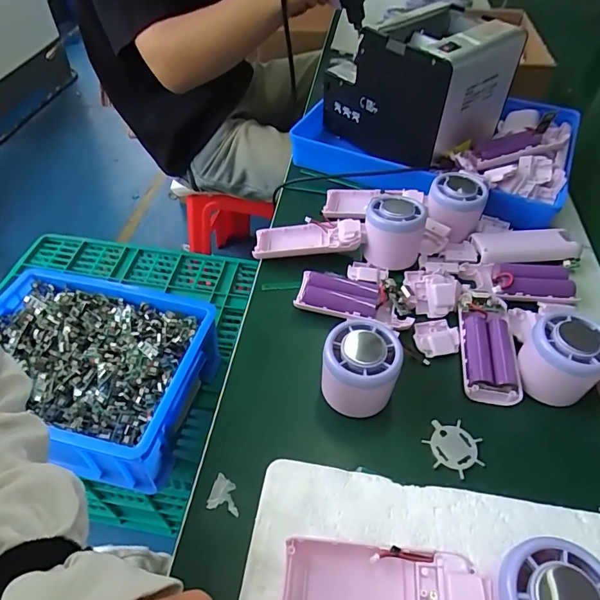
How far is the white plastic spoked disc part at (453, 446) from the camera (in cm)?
32.8
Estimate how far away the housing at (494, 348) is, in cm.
38.3
